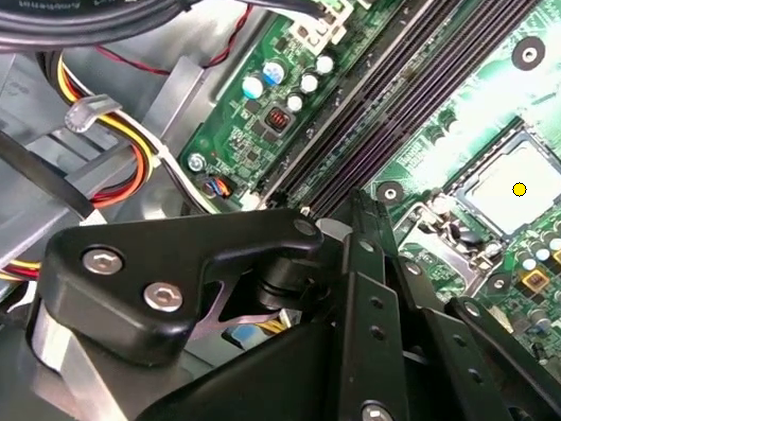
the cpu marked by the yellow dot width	3cm
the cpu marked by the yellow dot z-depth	18cm
